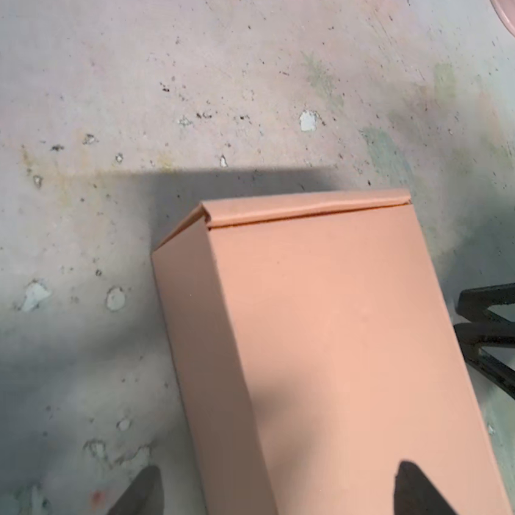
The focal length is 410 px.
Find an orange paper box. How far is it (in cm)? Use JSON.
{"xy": [326, 385], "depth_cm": 11.9}
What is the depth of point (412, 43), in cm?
31.0
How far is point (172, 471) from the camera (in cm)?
13.3
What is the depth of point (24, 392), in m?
0.116
